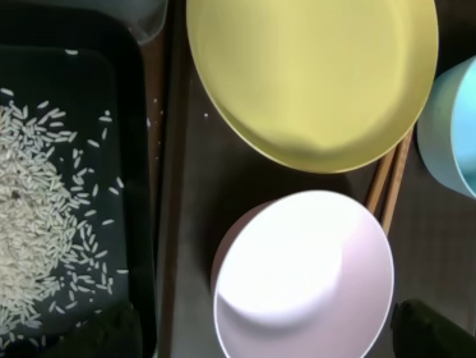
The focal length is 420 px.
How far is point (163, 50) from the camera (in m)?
0.243
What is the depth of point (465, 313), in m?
0.361
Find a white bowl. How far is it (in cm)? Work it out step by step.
Pixel: (304, 261)
Edges: (213, 292), (392, 292)
Apparent size = 392 - 213 = 179 px
True size ~ 11.3 cm
Depth = focal length * true size / apparent size = 420 * 11.3 / 179 = 26.5 cm
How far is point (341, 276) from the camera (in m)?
0.285
